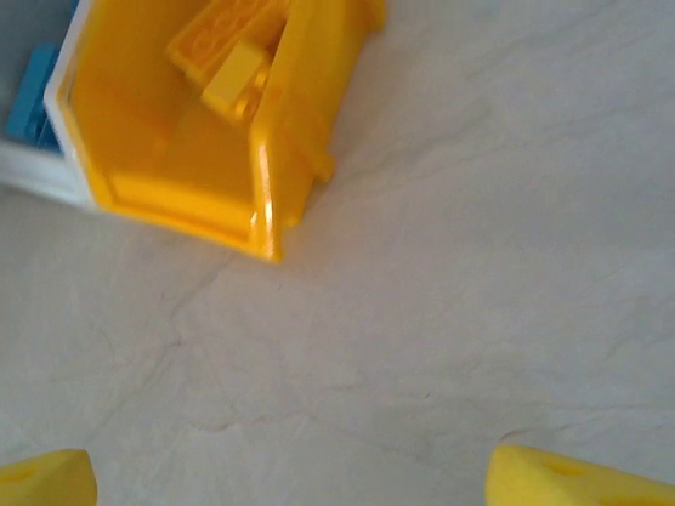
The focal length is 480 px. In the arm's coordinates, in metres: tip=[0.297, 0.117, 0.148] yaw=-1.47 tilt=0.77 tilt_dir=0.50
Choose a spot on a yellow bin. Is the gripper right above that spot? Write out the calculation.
Yellow bin: pixel (142, 135)
Going straight down, the gripper lands at: (396, 435)
Gap right in the image ≈ -0.130 m
Gap up in the image ≈ 0.168 m
Image right, in the arm's axes = (cos(yaw), sin(yaw)) = (cos(-1.47), sin(-1.47)) = (0.101, -0.995)
Image up, in the arm's axes = (-sin(yaw), cos(yaw)) = (0.995, 0.101)
Move = gap right * image right + gap up * image up = -0.130 * (0.101, -0.995) + 0.168 * (0.995, 0.101) = (0.154, 0.146) m
New position = tip + move = (0.297, 0.117) + (0.154, 0.146) = (0.451, 0.263) m
Distance to move = sqrt(0.154^2 + 0.146^2) = 0.212 m
Lined up (within 0.02 m)? 0.212 >= 0.02, so no
